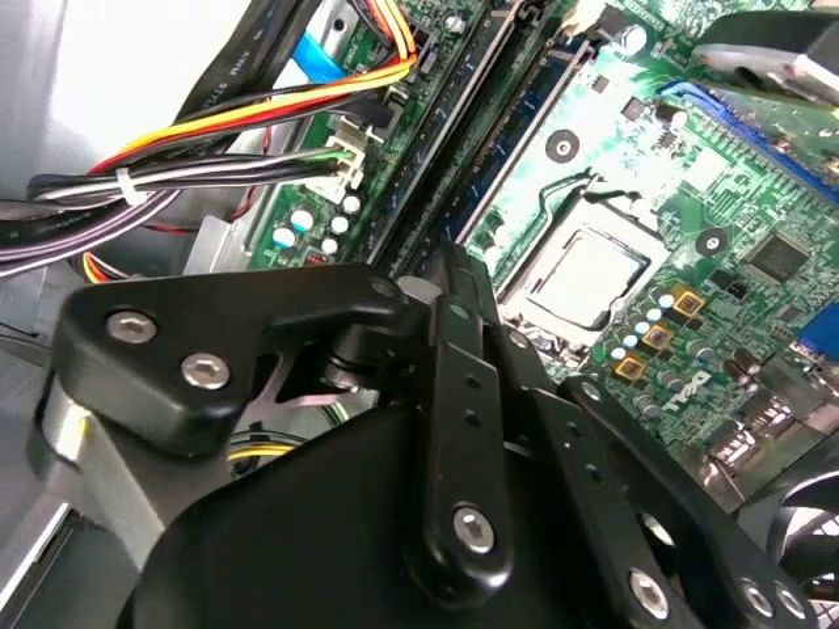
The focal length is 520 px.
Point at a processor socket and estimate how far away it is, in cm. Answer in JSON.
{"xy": [595, 258], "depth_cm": 20.0}
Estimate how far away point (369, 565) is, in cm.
6.1
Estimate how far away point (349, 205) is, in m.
0.179
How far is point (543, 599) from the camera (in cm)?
6.7
